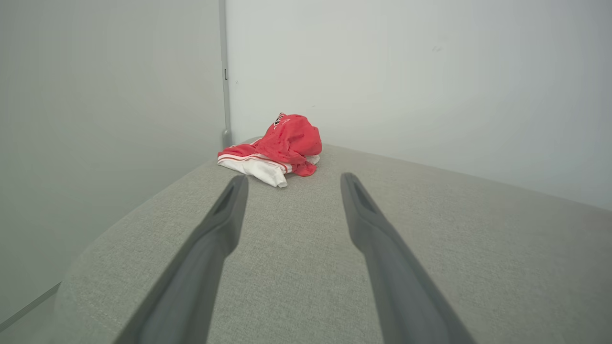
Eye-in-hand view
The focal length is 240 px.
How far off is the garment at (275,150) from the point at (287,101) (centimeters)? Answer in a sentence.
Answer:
Between the point at (287,101) and the garment at (275,150), the distance is 46.4 centimeters.
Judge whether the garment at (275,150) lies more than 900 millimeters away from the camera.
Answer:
No
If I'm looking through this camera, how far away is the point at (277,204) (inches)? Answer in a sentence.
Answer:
From where the picture was taken, the point at (277,204) is about 13.5 inches away.
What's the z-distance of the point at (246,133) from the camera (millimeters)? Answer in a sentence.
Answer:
Along the camera's viewing axis, the point at (246,133) is 926 millimeters out.
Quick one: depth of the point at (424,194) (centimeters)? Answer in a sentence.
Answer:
Seen from the camera, the point at (424,194) lies at a depth of 38.9 centimeters.
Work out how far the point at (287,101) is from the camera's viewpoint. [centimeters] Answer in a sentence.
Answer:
From the lens, the point at (287,101) is about 81.2 centimeters away.
